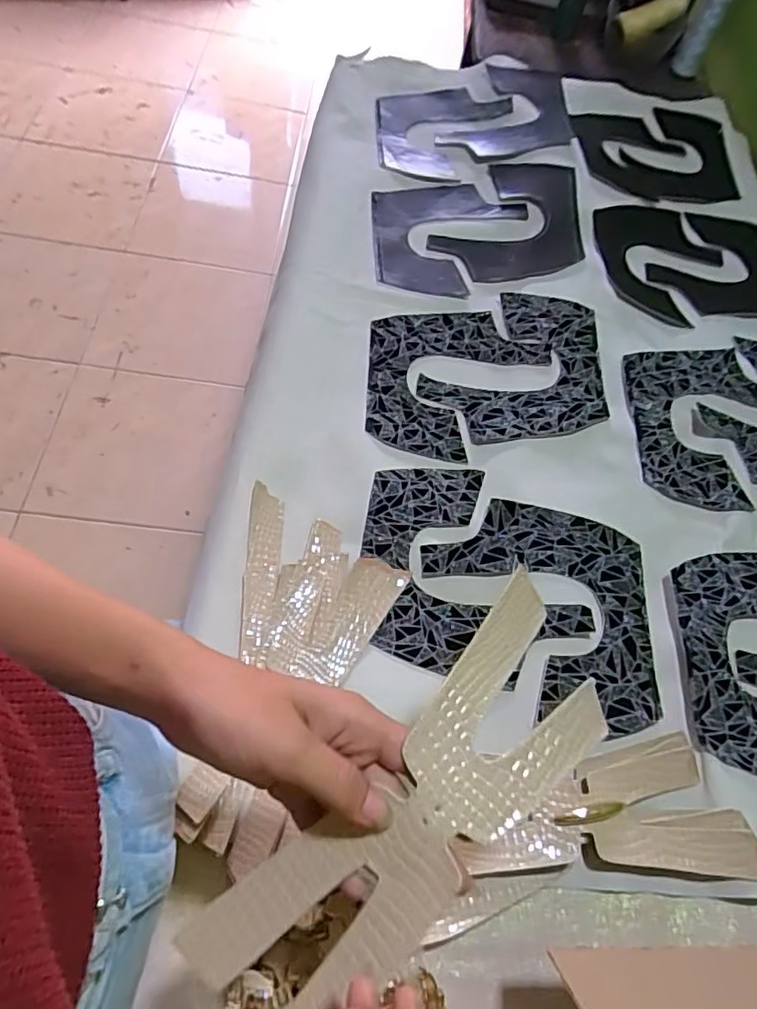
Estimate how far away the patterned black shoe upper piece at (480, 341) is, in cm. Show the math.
Edge pixels: (365, 407), (599, 359)
True size: about 23.8 cm
Apparent size = sqrt((599 - 365)^2 + (407 - 359)^2) = 239 px
Focal length: about 590 px
Distance from the camera = focal length * true size / apparent size = 590 * 23.8 / 239 = 58.8 cm
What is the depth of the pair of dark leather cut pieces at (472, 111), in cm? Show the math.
Edge pixels: (378, 151), (562, 91)
True size: about 25.1 cm
Apparent size = sqrt((562 - 378)^2 + (151 - 91)^2) = 194 px
Distance from the camera = focal length * true size / apparent size = 590 * 25.1 / 194 = 76.3 cm
